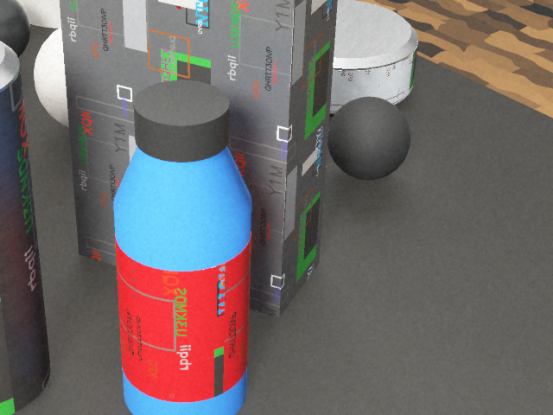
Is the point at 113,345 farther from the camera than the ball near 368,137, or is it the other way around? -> For the point at 113,345 versus the ball near 368,137, the deeper object is the ball near 368,137.
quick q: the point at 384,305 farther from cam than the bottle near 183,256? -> yes
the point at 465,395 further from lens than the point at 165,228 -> yes
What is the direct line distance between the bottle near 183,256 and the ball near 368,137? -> The straight-line distance between the bottle near 183,256 and the ball near 368,137 is 18.4 cm.
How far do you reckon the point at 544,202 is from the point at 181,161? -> The vector from the point at 544,202 to the point at 181,161 has a length of 24.6 cm.
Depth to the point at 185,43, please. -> From the lens, the point at 185,43 is about 40.3 cm away.
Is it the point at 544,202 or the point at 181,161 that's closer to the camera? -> Looking at the point at 544,202 and the point at 181,161, the camera sits closer to the point at 181,161.
